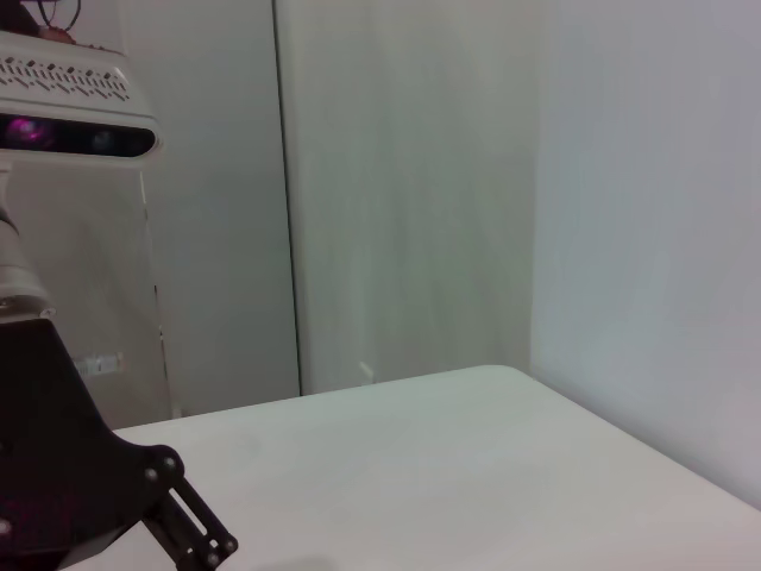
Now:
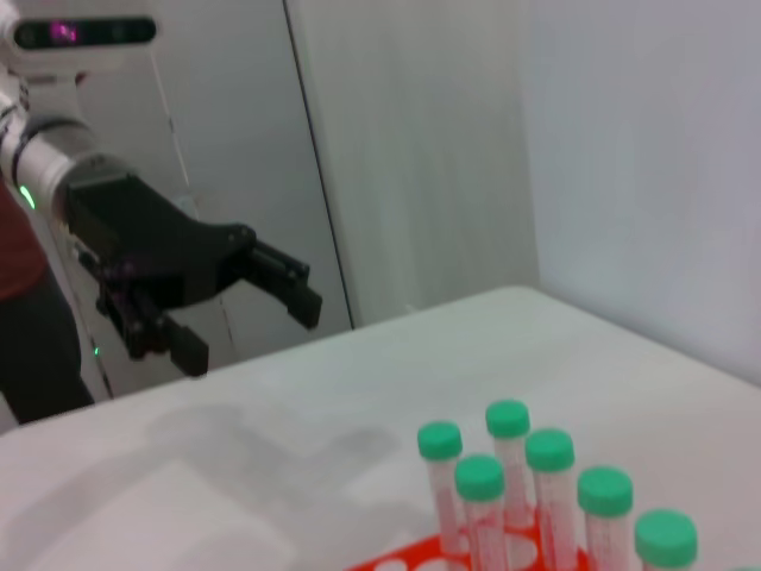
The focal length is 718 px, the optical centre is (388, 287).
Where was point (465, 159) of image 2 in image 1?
[450, 216]
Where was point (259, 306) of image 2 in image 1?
[202, 344]
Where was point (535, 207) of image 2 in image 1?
[538, 278]
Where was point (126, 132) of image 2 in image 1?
hidden
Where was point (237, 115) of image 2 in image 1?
[207, 138]
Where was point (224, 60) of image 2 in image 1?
[202, 78]
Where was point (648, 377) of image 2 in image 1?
[676, 510]
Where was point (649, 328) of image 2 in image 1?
[669, 443]
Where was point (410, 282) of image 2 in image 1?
[371, 340]
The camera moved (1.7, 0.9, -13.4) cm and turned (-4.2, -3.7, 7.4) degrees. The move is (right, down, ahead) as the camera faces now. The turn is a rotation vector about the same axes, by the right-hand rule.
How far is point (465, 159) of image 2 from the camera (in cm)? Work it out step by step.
Same point in image 1: (450, 216)
Lens distortion: small
Without the rotation = (450, 216) rotated by (4.2, 3.7, -7.4) degrees = (485, 151)
Shift in x = 485 - 465 = 20 px
Pixels from centre = 485 - 388 = 97 px
Depth = (focal length × move right - pixels from centre × move ahead) / shift = (718 × 1.7 - 97 × (-13.4)) / 20 = (1220.6 - (-1299.8)) / 20 = 2520.4 / 20 = 126.0 cm
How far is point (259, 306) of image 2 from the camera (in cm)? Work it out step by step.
Same point in image 1: (202, 344)
Lens distortion: small
Without the rotation = (202, 344) rotated by (4.2, 3.7, -7.4) degrees = (257, 311)
Shift in y = 311 - 306 = 5 px, too small to triangulate
Depth by eye ≈ 206.9 cm
